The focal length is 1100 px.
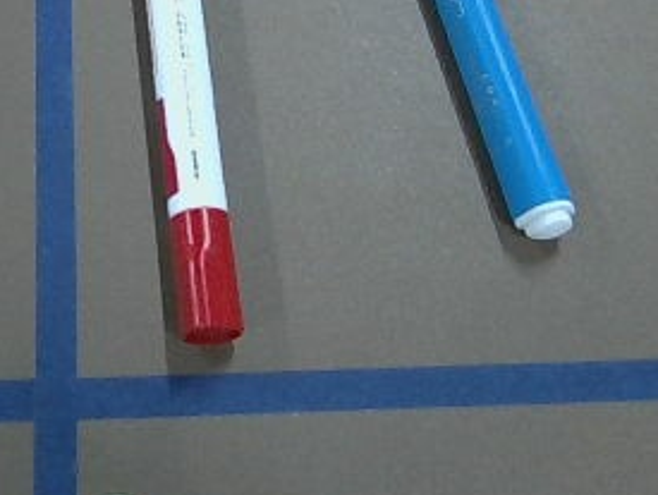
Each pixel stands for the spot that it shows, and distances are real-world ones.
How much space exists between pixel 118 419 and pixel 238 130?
8.2 cm

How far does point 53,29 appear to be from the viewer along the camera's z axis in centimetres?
29.3

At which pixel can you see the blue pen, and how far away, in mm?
[479,60], 297 mm

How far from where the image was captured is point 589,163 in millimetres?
302

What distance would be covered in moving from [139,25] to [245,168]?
0.168 feet

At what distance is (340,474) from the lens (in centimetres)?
26.5

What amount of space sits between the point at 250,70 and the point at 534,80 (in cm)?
7.8

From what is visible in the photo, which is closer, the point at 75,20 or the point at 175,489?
the point at 175,489

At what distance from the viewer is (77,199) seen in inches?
10.94

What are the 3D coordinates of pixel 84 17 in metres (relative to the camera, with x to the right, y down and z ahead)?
(-0.067, -0.063, 0.296)

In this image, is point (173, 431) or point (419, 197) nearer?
point (173, 431)

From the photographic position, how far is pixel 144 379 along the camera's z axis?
0.871 ft

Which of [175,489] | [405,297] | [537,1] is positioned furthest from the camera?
[537,1]

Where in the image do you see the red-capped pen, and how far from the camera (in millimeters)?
(183, 113), 278 millimeters

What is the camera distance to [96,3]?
298 millimetres

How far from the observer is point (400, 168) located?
0.294 meters

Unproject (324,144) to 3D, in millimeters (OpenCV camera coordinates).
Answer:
(-1, -27, 293)

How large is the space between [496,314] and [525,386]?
18 millimetres

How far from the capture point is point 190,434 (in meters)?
0.263
